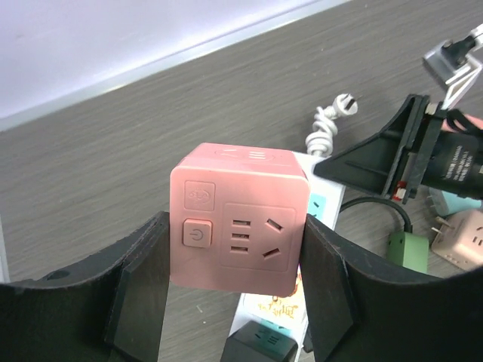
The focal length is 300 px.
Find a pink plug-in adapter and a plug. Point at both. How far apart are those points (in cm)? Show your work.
Pink plug-in adapter: pixel (238, 197), depth ≈ 12.0 cm
Plug: pixel (458, 240), depth ≈ 33.1 cm
Gap across the image ≈ 25.3 cm
Depth gap = 33.1 − 12.0 = 21.1 cm
Straight-line distance = √(gap across the image² + depth gap²) = √(25.3² + 21.1²) = 32.9 cm
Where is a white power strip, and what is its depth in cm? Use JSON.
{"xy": [284, 314], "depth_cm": 25.4}
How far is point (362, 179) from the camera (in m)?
0.297
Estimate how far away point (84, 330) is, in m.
0.062
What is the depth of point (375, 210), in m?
0.401
